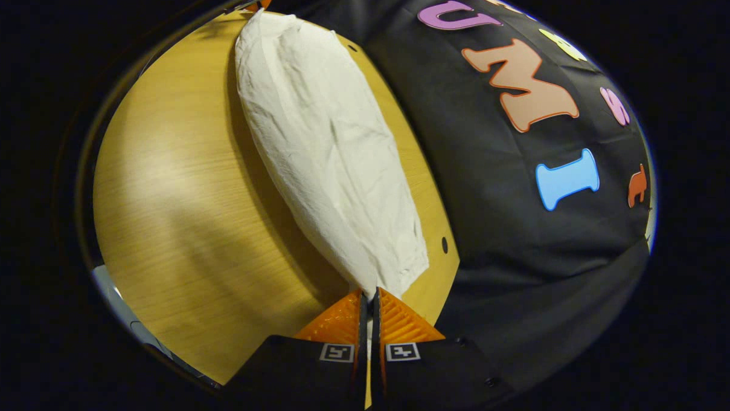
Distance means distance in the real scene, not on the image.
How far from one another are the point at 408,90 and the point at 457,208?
0.553 metres

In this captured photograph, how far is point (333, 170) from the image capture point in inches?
9.95

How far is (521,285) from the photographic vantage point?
58.0 cm

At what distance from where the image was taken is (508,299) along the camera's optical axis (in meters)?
0.594

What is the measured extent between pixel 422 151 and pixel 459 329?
83.9 cm

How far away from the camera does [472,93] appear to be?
476 mm

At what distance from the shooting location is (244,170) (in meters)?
0.150

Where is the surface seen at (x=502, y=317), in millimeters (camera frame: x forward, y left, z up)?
(529, -582, -542)

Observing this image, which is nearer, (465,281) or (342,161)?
(342,161)

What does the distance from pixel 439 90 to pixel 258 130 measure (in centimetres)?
68.0

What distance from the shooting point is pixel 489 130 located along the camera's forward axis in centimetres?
50.4

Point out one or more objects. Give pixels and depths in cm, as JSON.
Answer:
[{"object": "wall", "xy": [526, 258], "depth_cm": 54.6}]

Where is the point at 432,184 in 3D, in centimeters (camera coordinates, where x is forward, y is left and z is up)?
(65.2, -23.7, 8.4)

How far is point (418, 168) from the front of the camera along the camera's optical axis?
580 millimetres

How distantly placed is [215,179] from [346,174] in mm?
176

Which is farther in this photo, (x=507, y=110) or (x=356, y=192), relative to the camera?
(x=507, y=110)

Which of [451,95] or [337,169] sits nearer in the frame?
[337,169]

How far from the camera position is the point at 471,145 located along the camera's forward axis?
0.564 m
